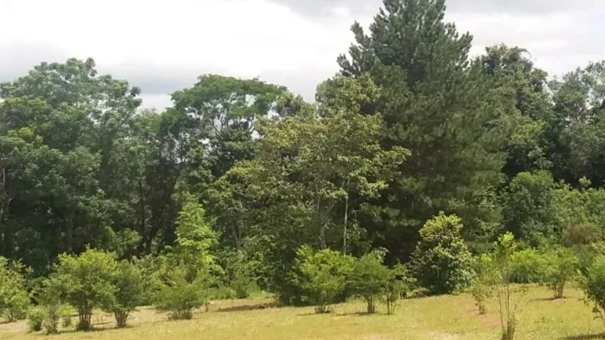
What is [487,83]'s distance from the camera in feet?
103

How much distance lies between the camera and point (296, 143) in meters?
26.9

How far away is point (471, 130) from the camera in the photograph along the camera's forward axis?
95.4ft

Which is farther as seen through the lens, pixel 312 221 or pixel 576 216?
pixel 576 216

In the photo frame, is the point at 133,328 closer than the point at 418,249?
Yes

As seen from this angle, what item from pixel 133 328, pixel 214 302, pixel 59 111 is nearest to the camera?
pixel 133 328

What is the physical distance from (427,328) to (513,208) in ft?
69.9

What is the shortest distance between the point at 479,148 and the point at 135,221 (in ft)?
81.6

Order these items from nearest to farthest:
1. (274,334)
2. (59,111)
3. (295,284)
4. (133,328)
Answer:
(274,334) → (133,328) → (295,284) → (59,111)

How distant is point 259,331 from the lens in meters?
18.3

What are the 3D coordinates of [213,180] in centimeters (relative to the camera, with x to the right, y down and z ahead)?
(-552, 65, 4127)

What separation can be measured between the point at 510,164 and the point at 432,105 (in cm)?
1842

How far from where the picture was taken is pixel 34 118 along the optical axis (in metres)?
37.2

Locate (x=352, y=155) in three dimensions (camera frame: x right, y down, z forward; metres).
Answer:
(2.06, -0.58, 26.87)

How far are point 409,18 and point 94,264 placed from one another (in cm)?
1773

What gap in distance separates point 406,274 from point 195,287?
29.4ft

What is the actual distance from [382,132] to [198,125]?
18.1 meters

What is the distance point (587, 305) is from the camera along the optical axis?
13.6m

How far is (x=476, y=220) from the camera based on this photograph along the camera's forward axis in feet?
96.1

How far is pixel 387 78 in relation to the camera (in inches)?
1124

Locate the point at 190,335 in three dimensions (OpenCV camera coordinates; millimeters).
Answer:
(-3069, 4532, 18183)

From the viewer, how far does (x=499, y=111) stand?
135 feet
